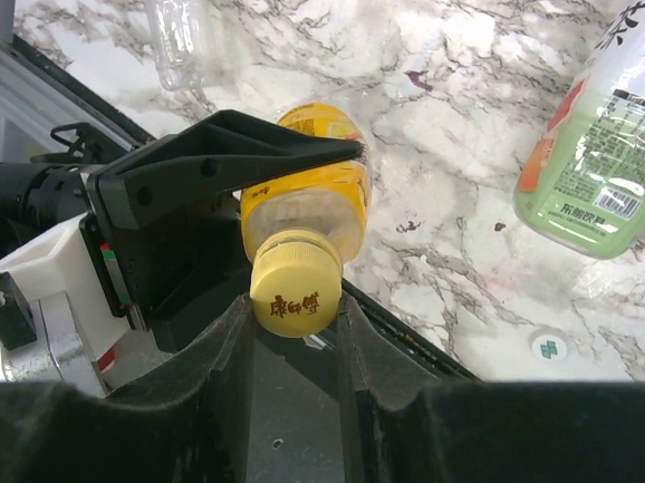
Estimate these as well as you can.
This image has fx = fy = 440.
the depth move for the bottle at [594, 187] to reach the yellow cap at [296, 283], relative to the camera, is closer
In this photo, the way the yellow cap at [296, 283] must go, left or right, to reach the bottle at [594, 187] is right.
the on-screen vertical direction for getting the yellow cap at [296, 283] to the bottle at [594, 187] is up
